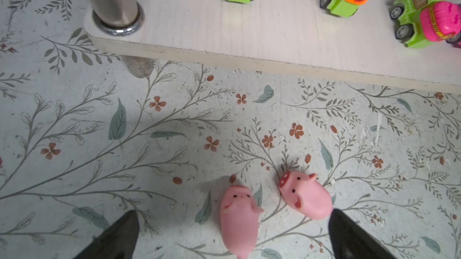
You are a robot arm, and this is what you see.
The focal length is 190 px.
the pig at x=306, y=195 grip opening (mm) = 33
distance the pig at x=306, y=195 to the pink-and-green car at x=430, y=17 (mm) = 180
